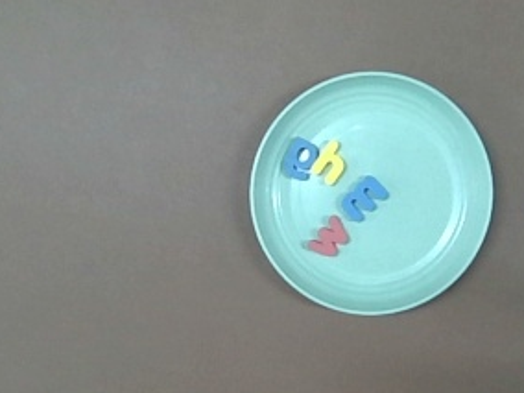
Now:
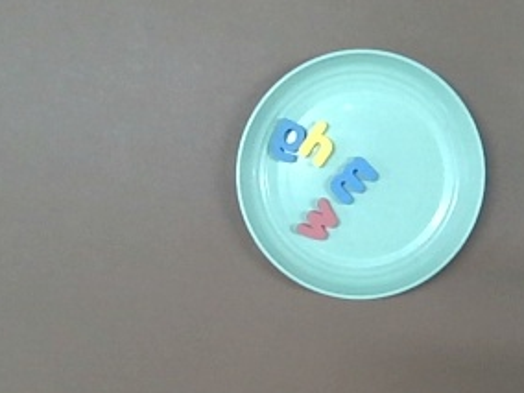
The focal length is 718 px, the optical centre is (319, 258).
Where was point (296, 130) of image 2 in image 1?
[308, 148]
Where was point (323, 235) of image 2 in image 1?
[334, 251]
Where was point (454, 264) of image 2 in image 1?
[461, 282]
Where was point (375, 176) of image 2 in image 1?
[385, 195]
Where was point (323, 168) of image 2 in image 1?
[335, 186]
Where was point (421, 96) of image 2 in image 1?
[432, 118]
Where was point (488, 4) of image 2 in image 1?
[497, 30]
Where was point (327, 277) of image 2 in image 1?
[337, 293]
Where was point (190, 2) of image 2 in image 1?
[208, 23]
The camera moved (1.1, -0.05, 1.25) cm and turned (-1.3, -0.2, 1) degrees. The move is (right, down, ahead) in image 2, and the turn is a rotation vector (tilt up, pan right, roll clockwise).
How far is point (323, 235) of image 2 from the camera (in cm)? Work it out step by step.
In image 1: (334, 251)
Lens distortion: small
Corrected for the turn = (334, 251) rotated by (1.3, 0.2, -1) degrees = (336, 234)
Parallax in x = 336 − 323 = 13 px
Pixels from centre = 336 − 319 = 17 px
Depth = (focal length × move right − pixels from centre × move ahead) / parallax = (718 × 1.1 − 17 × 1.25) / 13 = (789.8 − 21.25) / 13 = 768.55 / 13 = 59.1 cm
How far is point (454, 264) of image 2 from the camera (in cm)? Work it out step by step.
In image 1: (461, 282)
Lens distortion: small
Corrected for the turn = (461, 282) rotated by (1.3, 0.2, -1) degrees = (464, 263)
Parallax in x = 464 − 454 = 10 px
Pixels from centre = 464 − 319 = 145 px
Depth = (focal length × move right − pixels from centre × move ahead) / parallax = (718 × 1.1 − 145 × 1.25) / 10 = (789.8 − 181.25) / 10 = 608.55 / 10 = 60.9 cm
